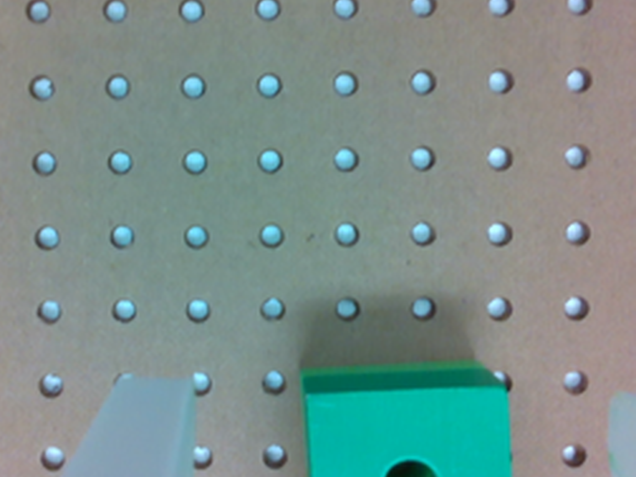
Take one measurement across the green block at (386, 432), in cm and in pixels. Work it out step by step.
True size ~ 6.0 cm
Opposite edges: (306, 432), (508, 432)
Size in pixels = 508 - 306 = 202 px
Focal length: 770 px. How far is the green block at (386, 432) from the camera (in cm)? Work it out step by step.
Distance = focal length * true size / size in pixels = 770 * 6.0 / 202 = 22.9 cm
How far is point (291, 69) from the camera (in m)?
0.257
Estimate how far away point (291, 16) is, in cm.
25.6
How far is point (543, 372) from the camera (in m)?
0.262
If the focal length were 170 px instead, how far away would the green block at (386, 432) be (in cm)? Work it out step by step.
Distance = focal length * true size / size in pixels = 170 * 6.0 / 202 = 5.0 cm
